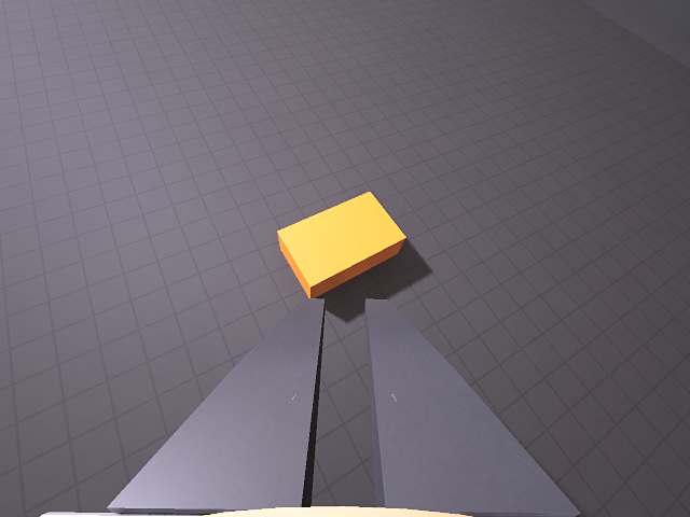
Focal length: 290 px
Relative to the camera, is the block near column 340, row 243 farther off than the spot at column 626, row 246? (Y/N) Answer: N
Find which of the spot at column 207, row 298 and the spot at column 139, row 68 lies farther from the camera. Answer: the spot at column 139, row 68
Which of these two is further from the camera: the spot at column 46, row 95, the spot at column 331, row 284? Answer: the spot at column 46, row 95
